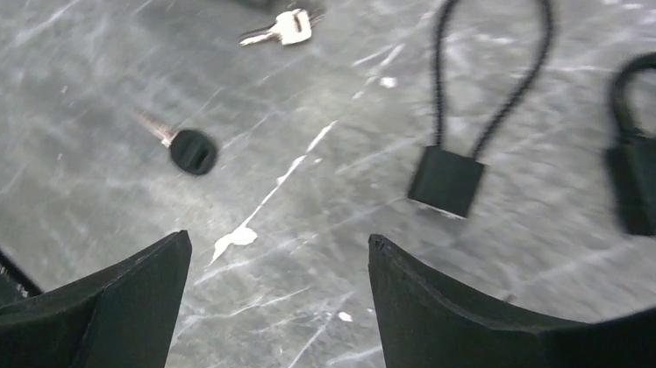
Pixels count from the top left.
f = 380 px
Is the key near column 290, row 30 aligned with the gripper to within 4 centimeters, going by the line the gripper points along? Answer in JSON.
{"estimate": true}
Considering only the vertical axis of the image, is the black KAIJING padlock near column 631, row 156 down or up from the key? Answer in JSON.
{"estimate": "down"}
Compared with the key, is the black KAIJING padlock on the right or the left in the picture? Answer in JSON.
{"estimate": "right"}
